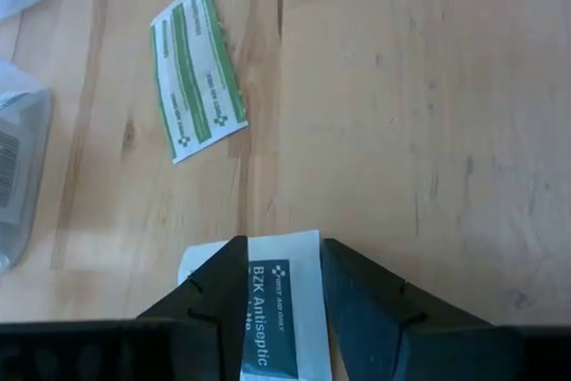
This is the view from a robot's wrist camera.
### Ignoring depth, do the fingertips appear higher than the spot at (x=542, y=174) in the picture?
no

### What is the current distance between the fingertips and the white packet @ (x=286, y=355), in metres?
0.032

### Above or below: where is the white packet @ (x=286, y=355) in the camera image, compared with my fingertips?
below

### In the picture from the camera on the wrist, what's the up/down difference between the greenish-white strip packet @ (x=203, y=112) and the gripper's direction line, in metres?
0.037 up

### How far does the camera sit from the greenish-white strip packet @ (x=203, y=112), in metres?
0.151

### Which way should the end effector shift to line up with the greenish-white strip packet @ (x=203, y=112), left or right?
left

